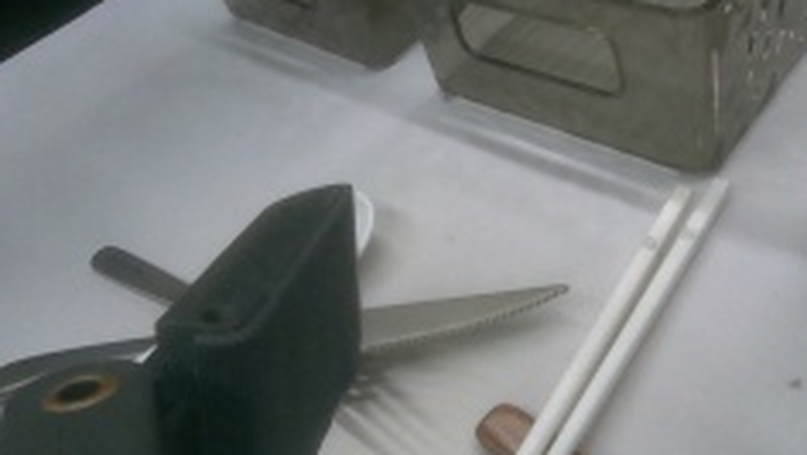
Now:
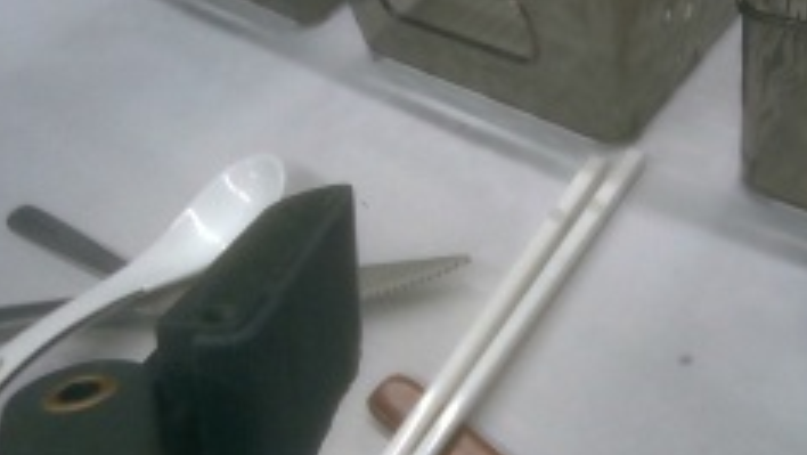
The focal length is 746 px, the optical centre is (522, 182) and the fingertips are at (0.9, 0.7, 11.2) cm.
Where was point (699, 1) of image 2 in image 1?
[776, 35]
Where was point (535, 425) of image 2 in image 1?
[649, 453]
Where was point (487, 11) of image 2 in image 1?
[566, 48]
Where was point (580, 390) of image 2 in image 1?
[691, 416]
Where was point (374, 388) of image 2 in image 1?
[480, 419]
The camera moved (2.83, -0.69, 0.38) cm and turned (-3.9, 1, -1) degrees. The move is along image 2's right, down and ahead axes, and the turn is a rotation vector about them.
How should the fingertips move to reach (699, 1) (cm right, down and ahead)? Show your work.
In image 1: (776, 35)
Lens distortion: small
With the camera's turn undone = (776, 35) rotated by (3.9, -1, 1) degrees = (768, -13)
Parallax in x = 768 - 699 = 69 px
Pixels from centre = 768 - 522 = 246 px
Depth = (focal length * move right - pixels from centre * move ahead) / parallax = (746 * 2.83 - 246 * 0.38) / 69 = (2111.18 - 93.48) / 69 = 2017.7 / 69 = 29.2 cm
Right of the camera = (x - centre x) * depth / focal length = (699 - 522) * 29.2 / 746 = 6.9 cm
Down from the camera = (y - centre y) * depth / focal length = (1 - 182) * 29.2 / 746 = -7.1 cm
From the fingertips = (right, down, depth) - fingertips = (6.9, -7.1, 29.2) - (0.9, 0.7, 11.2) = (6.0, -7.8, 18.0) cm
Between the fingers? no
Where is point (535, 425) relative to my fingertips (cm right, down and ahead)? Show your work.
In image 1: (649, 453)
Lens distortion: small
With the camera's turn undone = (649, 453) rotated by (3.9, -1, 1) degrees = (629, 398)
Parallax in x = 629 - 535 = 94 px
Pixels from centre = 629 - 522 = 107 px
Depth = (focal length * move right - pixels from centre * move ahead) / parallax = (746 * 2.83 - 107 * 0.38) / 94 = (2111.18 - 40.66) / 94 = 2070.52 / 94 = 22.0 cm
Right of the camera = (x - centre x) * depth / focal length = (535 - 522) * 22.0 / 746 = 0.4 cm
Down from the camera = (y - centre y) * depth / focal length = (425 - 182) * 22.0 / 746 = 7.2 cm
From the fingertips = (right, down, depth) - fingertips = (0.4, 7.2, 22.0) - (0.9, 0.7, 11.2) = (-0.5, 6.5, 10.8) cm
Between the fingers? no
